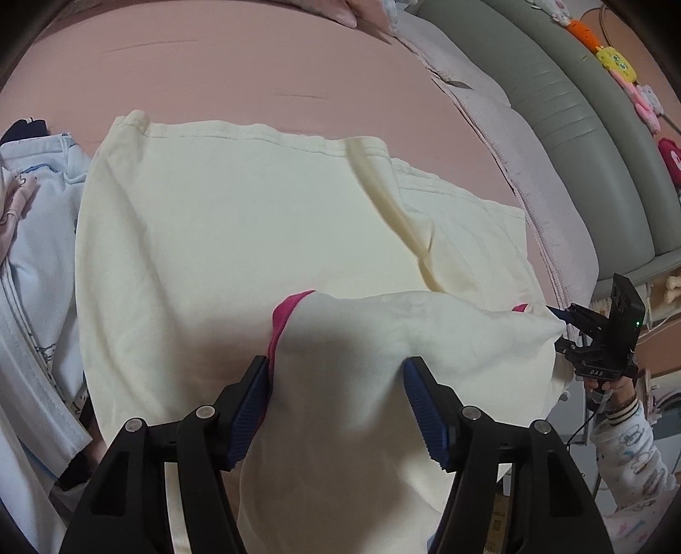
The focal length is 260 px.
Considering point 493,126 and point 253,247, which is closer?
point 253,247

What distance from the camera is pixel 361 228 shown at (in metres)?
0.201

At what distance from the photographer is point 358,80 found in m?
0.292

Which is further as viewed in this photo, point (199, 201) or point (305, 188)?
point (305, 188)

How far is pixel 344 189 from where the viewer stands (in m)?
0.204

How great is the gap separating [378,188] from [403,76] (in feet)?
1.258

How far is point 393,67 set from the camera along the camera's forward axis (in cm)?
37.2

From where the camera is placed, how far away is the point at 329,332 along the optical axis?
0.111 meters

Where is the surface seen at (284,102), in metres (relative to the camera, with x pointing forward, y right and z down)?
(0.213, -0.053, -0.188)

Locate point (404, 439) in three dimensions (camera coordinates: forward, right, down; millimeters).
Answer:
(105, 32, 73)

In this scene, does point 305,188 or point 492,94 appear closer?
point 305,188

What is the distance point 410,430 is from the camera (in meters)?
0.106

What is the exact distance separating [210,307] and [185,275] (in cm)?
2.4

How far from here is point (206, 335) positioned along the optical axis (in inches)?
4.91

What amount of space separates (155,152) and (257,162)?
0.080m

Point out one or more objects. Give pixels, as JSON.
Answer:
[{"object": "grey headboard", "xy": [566, 119]}, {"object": "pink bed", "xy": [212, 72]}]

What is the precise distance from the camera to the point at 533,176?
467 millimetres

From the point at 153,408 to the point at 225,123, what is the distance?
0.209 metres
